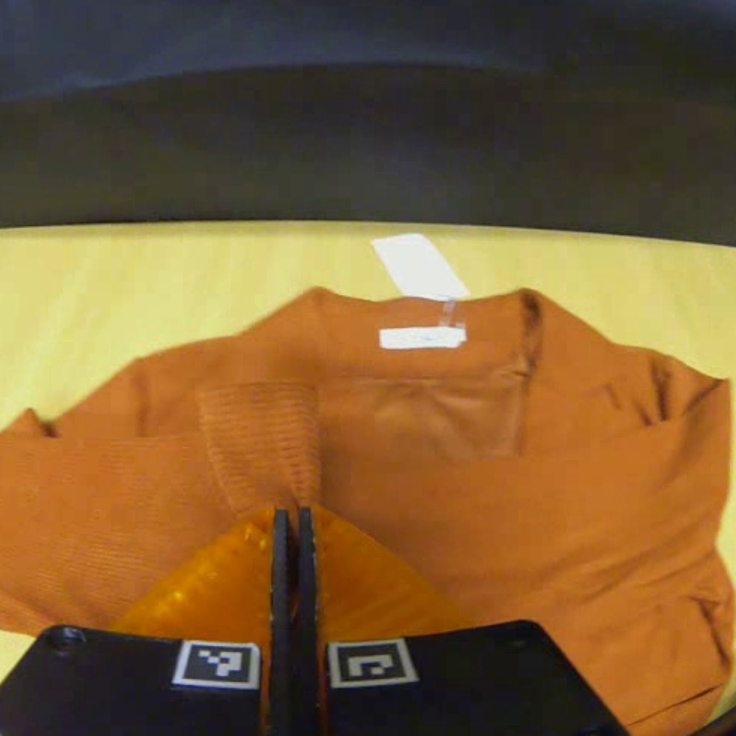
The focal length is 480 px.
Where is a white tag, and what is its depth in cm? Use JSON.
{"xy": [399, 338], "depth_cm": 31.0}
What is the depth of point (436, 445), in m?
0.252
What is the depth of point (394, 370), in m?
0.291
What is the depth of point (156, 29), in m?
0.231
